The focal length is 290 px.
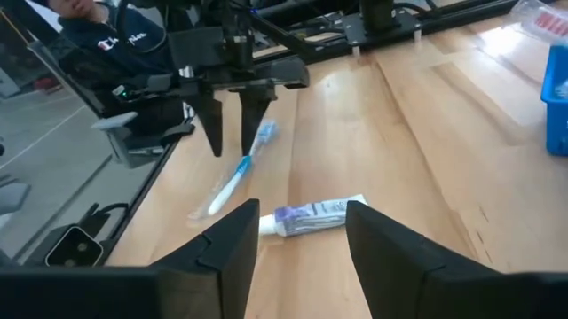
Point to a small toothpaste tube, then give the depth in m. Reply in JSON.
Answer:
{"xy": [316, 215], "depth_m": 0.246}

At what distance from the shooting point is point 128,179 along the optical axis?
2.025 metres

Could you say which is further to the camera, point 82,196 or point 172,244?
point 82,196

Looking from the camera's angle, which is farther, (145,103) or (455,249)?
(145,103)

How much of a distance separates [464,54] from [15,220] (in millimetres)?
2747

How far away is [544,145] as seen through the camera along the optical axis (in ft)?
0.819

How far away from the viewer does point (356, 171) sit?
0.292m

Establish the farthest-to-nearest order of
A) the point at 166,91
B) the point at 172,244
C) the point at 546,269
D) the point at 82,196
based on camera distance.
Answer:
1. the point at 82,196
2. the point at 166,91
3. the point at 172,244
4. the point at 546,269

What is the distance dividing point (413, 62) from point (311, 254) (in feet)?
1.183

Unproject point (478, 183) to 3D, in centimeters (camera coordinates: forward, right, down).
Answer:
(23.9, 16.5, 1.9)

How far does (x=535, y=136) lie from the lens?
0.259m

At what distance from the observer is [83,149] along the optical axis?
2.702 meters

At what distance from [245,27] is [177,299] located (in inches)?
12.21

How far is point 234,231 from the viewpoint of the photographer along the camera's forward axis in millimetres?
76

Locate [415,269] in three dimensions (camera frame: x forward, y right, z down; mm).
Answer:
(62, 29, 23)

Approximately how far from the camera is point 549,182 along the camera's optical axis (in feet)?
0.726

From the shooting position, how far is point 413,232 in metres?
0.077

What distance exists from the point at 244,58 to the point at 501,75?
313mm
